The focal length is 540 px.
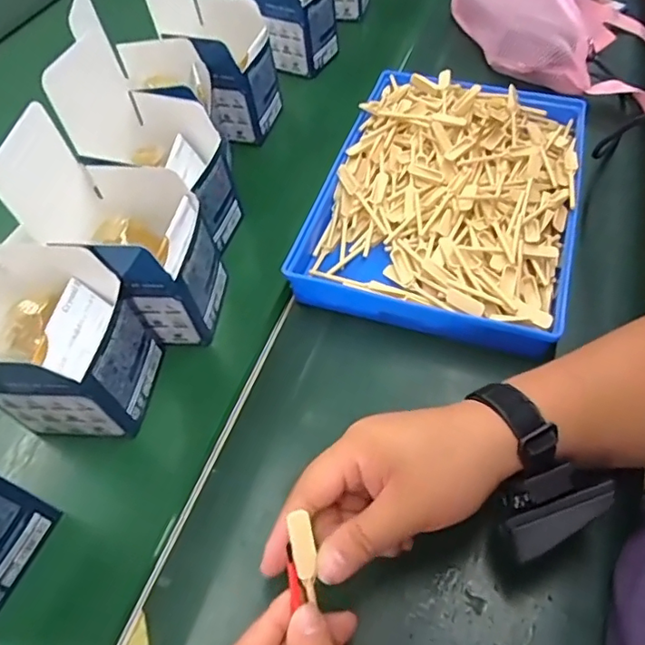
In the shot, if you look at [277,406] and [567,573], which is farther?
[277,406]

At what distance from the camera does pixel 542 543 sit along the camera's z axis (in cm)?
29.4

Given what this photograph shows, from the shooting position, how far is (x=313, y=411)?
422mm

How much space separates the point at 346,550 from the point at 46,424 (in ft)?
0.826

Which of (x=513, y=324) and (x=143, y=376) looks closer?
(x=513, y=324)

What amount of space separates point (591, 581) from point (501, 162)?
35.9 centimetres

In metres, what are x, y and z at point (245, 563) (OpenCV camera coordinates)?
(-0.049, 0.162, 0.380)

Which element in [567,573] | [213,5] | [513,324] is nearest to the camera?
[567,573]

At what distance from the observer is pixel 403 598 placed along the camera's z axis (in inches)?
13.82

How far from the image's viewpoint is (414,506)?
29.2 centimetres

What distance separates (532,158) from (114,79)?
41.9cm

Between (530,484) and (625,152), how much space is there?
1.378ft

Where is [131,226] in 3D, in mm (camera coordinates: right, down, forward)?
(-145, -75, 434)

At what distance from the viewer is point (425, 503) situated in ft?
0.957

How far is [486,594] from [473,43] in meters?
0.671

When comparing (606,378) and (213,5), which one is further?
(213,5)

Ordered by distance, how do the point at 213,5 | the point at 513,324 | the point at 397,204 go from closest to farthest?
the point at 513,324, the point at 397,204, the point at 213,5

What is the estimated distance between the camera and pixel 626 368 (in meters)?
0.312

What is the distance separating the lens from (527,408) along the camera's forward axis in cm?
30.5

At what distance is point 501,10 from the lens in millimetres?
647

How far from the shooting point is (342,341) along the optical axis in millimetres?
456

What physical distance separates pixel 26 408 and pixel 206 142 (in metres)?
0.260

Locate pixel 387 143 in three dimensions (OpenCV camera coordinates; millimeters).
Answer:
(67, -181, 531)
